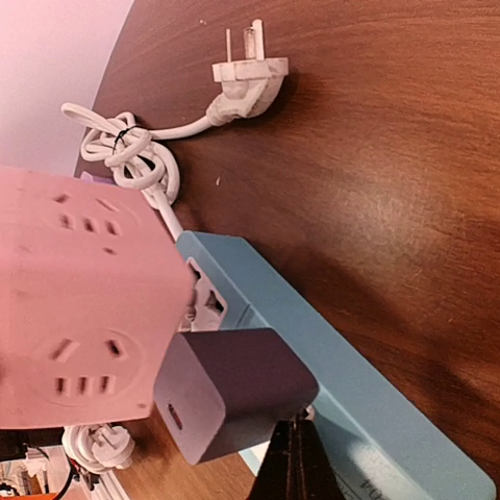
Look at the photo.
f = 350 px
If the pink adapter were nudged away from the picture's centre line, which way would it travel, right or left?
(1) left
(2) right
(1)
If you tore the picture into two strips with a vertical tear separating the pink adapter from the teal power strip, which strip would the pink adapter be on, the left or right strip?
(1) left
(2) right
(1)
To approach the teal power strip, should a gripper at the image's centre head left or right in the picture?
(1) left
(2) right
(2)
